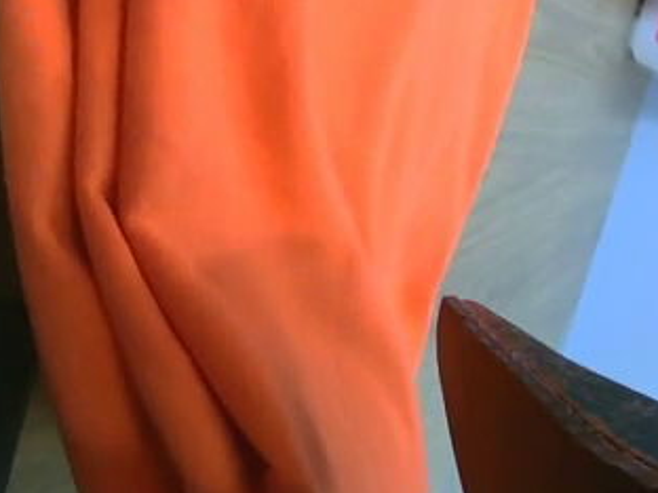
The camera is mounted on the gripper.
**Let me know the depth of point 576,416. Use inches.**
Roughly 3.7 inches from the viewpoint.

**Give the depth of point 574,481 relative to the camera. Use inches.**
Its depth is about 3.4 inches.

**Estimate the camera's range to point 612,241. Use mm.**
Maybe 824 millimeters.

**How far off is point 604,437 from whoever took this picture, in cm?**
Maybe 8.7 centimeters.

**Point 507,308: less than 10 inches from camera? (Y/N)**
N

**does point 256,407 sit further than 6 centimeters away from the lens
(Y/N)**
Y

